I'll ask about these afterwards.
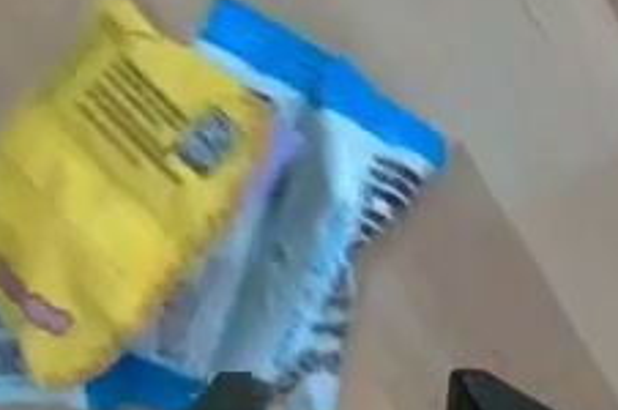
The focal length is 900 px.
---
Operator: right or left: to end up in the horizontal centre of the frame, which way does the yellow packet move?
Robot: Right
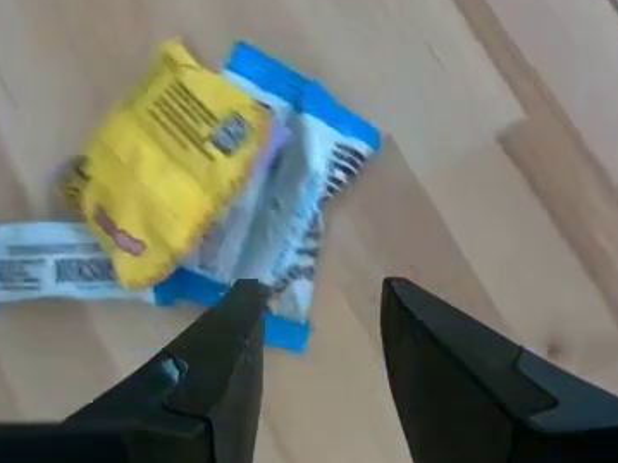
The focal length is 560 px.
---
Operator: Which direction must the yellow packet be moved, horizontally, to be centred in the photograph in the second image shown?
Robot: Right
